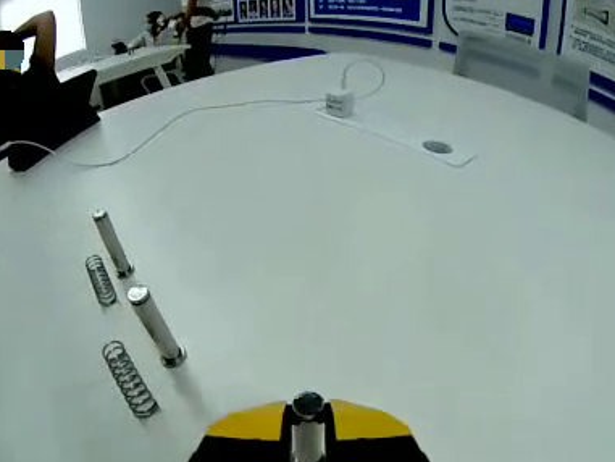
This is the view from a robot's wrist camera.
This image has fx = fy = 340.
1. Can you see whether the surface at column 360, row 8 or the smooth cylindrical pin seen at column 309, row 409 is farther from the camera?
the surface at column 360, row 8
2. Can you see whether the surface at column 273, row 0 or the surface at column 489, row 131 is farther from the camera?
the surface at column 273, row 0
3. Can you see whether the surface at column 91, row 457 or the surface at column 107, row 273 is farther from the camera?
the surface at column 107, row 273
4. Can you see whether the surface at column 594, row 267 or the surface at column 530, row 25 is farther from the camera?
the surface at column 530, row 25
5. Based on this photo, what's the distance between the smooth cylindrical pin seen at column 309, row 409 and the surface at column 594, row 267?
0.290m
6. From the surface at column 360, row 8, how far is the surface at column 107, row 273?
2.619m
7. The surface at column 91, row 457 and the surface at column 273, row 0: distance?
3.485m
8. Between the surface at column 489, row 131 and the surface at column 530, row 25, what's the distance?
1.638m
